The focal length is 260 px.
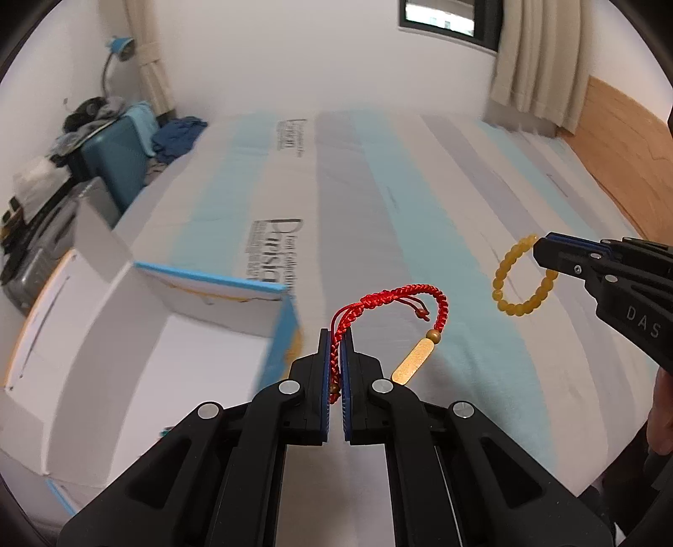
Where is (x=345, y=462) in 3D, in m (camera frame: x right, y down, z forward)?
(0.012, 0.203, 0.230)

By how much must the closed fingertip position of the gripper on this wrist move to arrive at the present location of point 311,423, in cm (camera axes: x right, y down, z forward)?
(-0.6, 0.7, -6.6)

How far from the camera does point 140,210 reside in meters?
0.57

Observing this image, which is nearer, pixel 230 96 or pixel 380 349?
pixel 380 349

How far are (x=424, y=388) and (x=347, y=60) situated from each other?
1104mm

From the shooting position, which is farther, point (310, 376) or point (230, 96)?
point (230, 96)

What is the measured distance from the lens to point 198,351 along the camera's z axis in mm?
313

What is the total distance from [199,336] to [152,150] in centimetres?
86.0

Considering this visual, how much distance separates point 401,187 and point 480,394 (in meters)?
0.50

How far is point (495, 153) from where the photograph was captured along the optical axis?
2.527ft

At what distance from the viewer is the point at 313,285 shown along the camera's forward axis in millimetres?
397

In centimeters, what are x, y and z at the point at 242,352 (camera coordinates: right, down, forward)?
(-12.1, 9.9, 31.4)

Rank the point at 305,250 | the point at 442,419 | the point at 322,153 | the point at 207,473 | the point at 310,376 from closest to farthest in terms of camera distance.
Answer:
the point at 207,473 → the point at 442,419 → the point at 310,376 → the point at 305,250 → the point at 322,153

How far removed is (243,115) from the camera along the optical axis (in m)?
0.87

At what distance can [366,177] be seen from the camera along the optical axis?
2.062 feet

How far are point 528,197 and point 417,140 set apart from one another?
422mm

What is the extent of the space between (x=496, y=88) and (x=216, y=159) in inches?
46.59

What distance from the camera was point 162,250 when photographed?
0.46 m

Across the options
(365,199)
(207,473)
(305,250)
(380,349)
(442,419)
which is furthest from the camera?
(365,199)

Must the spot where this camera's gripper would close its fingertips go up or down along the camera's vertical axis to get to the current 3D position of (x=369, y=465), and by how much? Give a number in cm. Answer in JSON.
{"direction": "down", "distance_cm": 17.3}

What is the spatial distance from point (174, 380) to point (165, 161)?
2.786 ft

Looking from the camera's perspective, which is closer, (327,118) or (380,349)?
(380,349)

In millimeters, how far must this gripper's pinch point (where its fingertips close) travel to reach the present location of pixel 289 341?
138

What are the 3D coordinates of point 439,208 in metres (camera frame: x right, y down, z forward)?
(0.240, -0.154, 0.544)

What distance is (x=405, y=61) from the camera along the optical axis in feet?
2.50

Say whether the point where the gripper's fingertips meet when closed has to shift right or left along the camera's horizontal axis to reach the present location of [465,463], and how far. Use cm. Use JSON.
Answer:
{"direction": "right", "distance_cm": 3.1}

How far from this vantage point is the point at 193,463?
40 mm
